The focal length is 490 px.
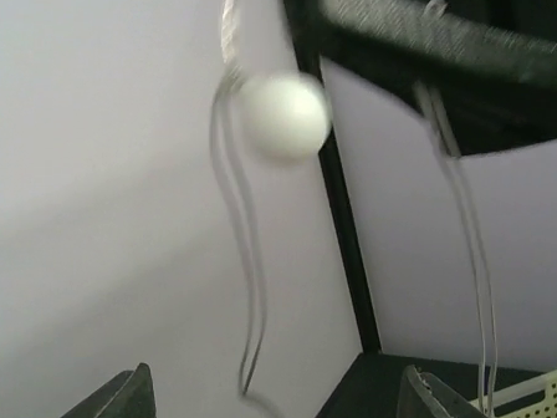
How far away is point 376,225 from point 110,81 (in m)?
0.56

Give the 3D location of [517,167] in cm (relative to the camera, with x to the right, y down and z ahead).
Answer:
(36.7, -6.4, 74.9)

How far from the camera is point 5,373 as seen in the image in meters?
0.42

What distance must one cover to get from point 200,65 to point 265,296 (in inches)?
13.51

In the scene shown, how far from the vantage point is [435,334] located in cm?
92.0

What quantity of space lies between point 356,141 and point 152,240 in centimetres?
45.0

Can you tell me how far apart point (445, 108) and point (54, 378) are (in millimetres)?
461

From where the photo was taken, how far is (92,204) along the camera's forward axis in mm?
499

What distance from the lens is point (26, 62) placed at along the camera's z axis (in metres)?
0.45

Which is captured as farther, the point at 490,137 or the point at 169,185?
the point at 169,185

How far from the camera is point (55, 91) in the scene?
471mm

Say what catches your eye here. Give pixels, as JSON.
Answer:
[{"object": "bulb", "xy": [281, 116]}]

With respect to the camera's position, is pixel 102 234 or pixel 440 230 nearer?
pixel 102 234

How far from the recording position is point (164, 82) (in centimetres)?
59.0

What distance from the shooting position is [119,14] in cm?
54.0

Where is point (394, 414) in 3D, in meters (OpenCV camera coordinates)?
(0.188, 0.332, 0.772)

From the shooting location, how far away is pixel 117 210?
0.53m

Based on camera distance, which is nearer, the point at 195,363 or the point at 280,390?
the point at 195,363
